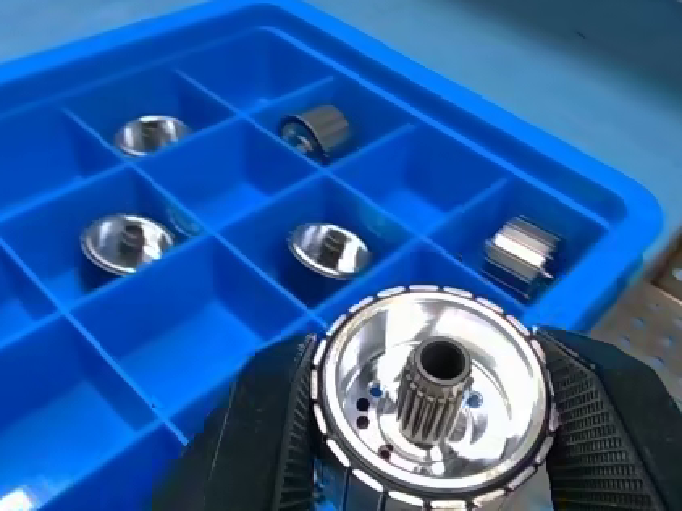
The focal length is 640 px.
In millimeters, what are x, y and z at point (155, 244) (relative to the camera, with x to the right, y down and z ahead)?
(-71, -4, 246)

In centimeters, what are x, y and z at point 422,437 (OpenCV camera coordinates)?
(1.1, 2.4, 8.3)

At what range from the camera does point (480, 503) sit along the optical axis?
0.08m

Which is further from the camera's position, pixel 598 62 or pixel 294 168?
pixel 598 62

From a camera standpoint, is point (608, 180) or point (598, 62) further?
point (598, 62)

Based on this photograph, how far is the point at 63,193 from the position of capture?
23.6 centimetres

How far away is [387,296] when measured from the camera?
9.7cm

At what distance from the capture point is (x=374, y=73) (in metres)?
0.29

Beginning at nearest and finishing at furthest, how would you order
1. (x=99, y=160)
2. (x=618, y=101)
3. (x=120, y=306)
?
(x=120, y=306) < (x=99, y=160) < (x=618, y=101)

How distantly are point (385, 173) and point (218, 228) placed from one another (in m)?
0.09

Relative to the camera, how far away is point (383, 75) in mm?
291

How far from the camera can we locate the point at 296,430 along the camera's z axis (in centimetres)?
7.5

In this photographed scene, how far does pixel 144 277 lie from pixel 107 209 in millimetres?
50

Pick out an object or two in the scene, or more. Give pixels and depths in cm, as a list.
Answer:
- metal rollers [432, 414]: 8.1 cm

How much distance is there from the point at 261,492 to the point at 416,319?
0.132 ft

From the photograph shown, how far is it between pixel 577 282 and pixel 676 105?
268 mm

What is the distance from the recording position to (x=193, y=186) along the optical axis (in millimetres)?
274

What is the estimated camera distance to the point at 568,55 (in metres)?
0.45
